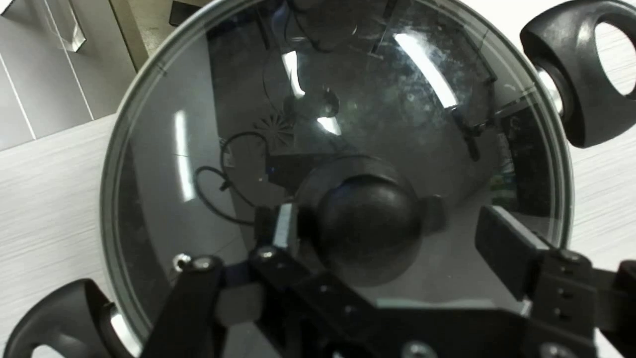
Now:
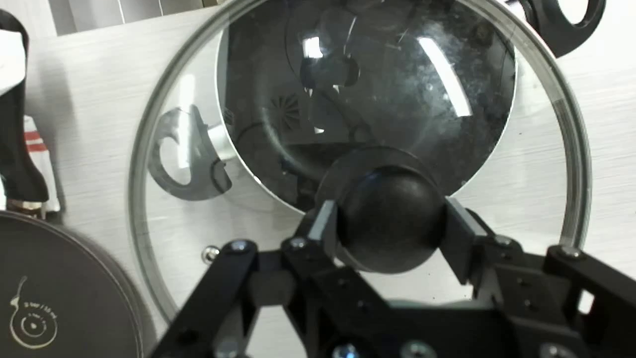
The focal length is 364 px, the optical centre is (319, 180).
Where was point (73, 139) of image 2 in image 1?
out of view
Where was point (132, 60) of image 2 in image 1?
[16, 201]
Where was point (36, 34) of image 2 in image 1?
out of view
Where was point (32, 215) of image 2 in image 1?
out of view
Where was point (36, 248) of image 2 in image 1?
out of view
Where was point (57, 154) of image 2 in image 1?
out of view
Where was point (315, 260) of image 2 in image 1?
on the gripper
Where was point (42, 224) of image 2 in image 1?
out of view
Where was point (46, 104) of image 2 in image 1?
out of view
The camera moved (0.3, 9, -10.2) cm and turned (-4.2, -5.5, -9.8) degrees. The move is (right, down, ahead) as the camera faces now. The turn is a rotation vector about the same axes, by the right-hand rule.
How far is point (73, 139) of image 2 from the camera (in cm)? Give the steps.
Match in image 1: out of view, so can't triangulate
Depth: about 41.9 cm
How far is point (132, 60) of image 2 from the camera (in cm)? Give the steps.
Match in image 1: (16, 201)
Lens distortion: small
With the camera's turn undone = (16, 201) rotated by (4.2, 5.5, 9.8) degrees = (73, 128)
Shift in y = 128 - 60 = 68 px
Pixels from centre = 128 - 180 = -52 px
Depth = (focal length * move down - pixels from centre * move ahead) / shift = (364 * 9 - (-52) * (-10.2)) / 68 = (3276 - 530.4) / 68 = 2745.6 / 68 = 40.4 cm
